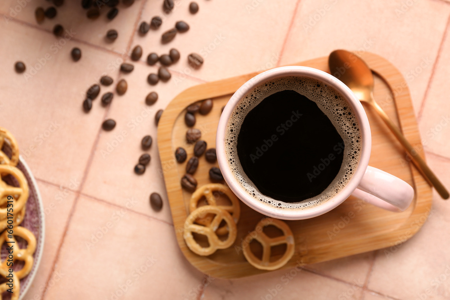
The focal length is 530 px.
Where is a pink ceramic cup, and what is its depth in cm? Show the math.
Pixel: (361, 178)
Endpoints: (225, 106), (410, 203)
Apparent span = sqrt((410 - 225)^2 + (203 - 106)^2) = 209 px
Real span ≈ 11.6 cm
Depth = focal length * real span / apparent span = 530 * 11.6 / 209 = 29.4 cm
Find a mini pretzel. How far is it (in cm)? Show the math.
Pixel: (209, 230)
Endpoints: (183, 237), (235, 223)
Apparent span = sqrt((235 - 183)^2 + (237 - 223)^2) = 54 px
Real span ≈ 3.7 cm
Depth = focal length * real span / apparent span = 530 * 3.7 / 54 = 36.3 cm
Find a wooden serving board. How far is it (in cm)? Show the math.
Pixel: (317, 230)
Endpoints: (164, 178), (430, 187)
Apparent span = sqrt((430 - 164)^2 + (187 - 178)^2) = 266 px
Real span ≈ 18.6 cm
Depth = focal length * real span / apparent span = 530 * 18.6 / 266 = 37.1 cm
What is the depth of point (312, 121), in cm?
31.9
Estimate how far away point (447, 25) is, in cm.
40.6
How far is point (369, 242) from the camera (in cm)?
37.4
